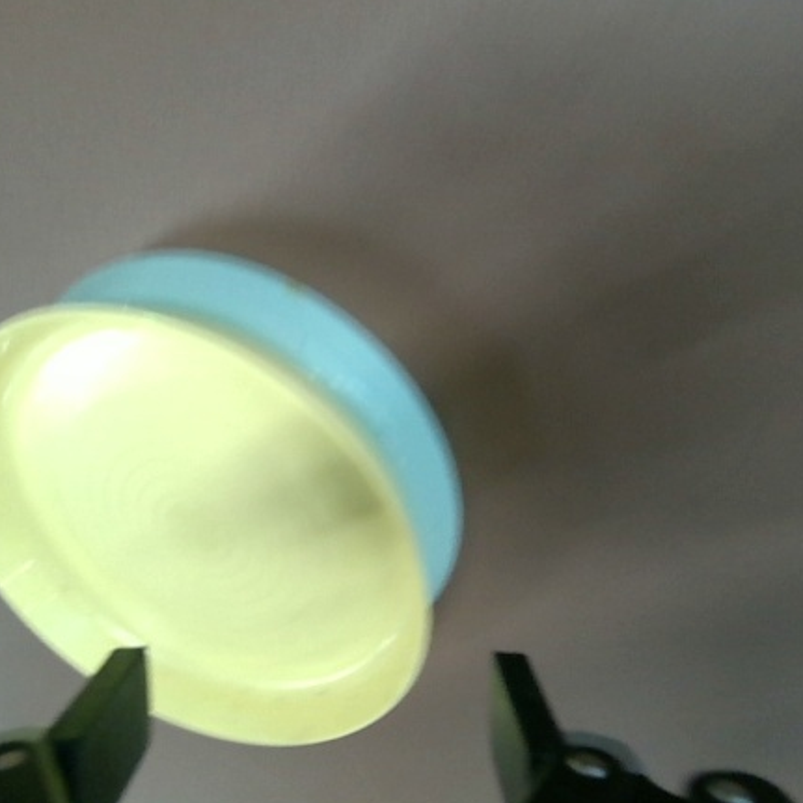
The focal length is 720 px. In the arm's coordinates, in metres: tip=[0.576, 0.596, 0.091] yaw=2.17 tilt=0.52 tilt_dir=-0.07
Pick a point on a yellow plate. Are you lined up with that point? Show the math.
Yellow plate: pixel (157, 490)
Spot straight below the gripper: (400, 523)
Gap right in the picture ≈ -0.085 m
Gap up in the picture ≈ -0.007 m (measured in the arm's xy plane; from this camera angle, the point appears above the landing spot)
Picture right, in the arm's axes = (cos(yaw), sin(yaw)) = (cos(2.17), sin(2.17)) = (-0.564, 0.826)
Picture up, in the arm's axes = (-sin(yaw), cos(yaw)) = (-0.826, -0.564)
Move = gap right * picture right + gap up * picture up = -0.085 * (-0.564, 0.826) + (-0.007) * (-0.826, -0.564) = (0.054, -0.066) m
Goal = tip + move = (0.576, 0.596) + (0.054, -0.066) = (0.630, 0.530) m
Length of the move = sqrt(0.054^2 + (-0.066)^2) = 0.085 m
Lined up (within 0.02 m)? 0.085 >= 0.02, so no
